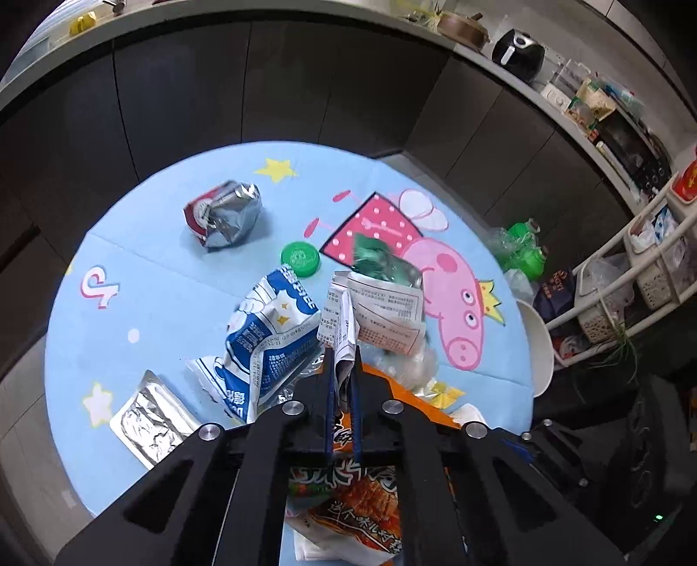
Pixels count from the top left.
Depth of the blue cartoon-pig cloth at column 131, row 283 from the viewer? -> 20 centimetres from the camera.
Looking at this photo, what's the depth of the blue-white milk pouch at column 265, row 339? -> Approximately 17 centimetres.
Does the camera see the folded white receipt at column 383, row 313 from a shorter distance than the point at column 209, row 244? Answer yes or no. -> Yes
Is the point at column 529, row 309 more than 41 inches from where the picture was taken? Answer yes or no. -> No
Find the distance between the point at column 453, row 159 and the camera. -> Roughly 124 centimetres from the viewpoint.
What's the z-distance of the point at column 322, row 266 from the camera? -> It's 26 centimetres away.
